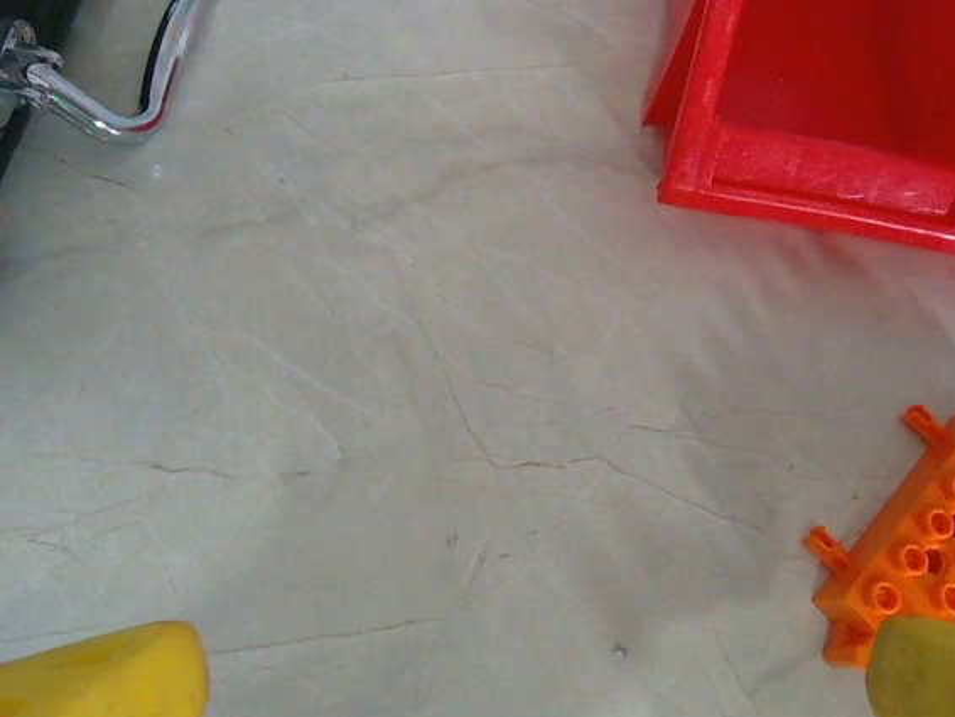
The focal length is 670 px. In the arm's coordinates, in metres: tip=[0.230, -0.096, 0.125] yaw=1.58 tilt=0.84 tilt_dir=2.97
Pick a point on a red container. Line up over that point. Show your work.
Red container: at (917, 122)
Going straight down, the gripper lands at: (462, 660)
Offset right in the picture ≈ 0.174 m
Offset up in the picture ≈ 0.198 m
Picture right, in the arm's axes = (cos(yaw), sin(yaw)) = (cos(1.58), sin(1.58)) = (-0.009, 1.000)
Picture up, in the arm's axes = (-sin(yaw), cos(yaw)) = (-1.000, -0.009)
Move = offset right × picture right + offset up × picture up = 0.174 × (-0.009, 1.000) + 0.198 × (-1.000, -0.009) = (-0.200, 0.172) m
Target = tip + move = (0.230, -0.096) + (-0.200, 0.172) = (0.030, 0.076) m
Distance to move = √((-0.200)² + 0.172²) = 0.264 m
Lined up before the move (within 0.02 m)? 0.264 ≥ 0.02, so no
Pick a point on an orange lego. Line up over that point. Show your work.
Orange lego: at (923, 557)
Going straight down, the gripper lands at: (462, 660)
Offset right in the picture ≈ 0.137 m
Offset up in the picture ≈ 0.028 m
Picture right, in the arm's axes = (cos(yaw), sin(yaw)) = (cos(1.58), sin(1.58)) = (-0.009, 1.000)
Picture up, in the arm's axes = (-sin(yaw), cos(yaw)) = (-1.000, -0.009)
Move = offset right × picture right + offset up × picture up = 0.137 × (-0.009, 1.000) + 0.028 × (-1.000, -0.009) = (-0.029, 0.137) m
Target = tip + move = (0.230, -0.096) + (-0.029, 0.137) = (0.201, 0.041) m
Distance to move = √((-0.029)² + 0.137²) = 0.140 m
Lined up before the move (within 0.02 m)? 0.140 ≥ 0.02, so no
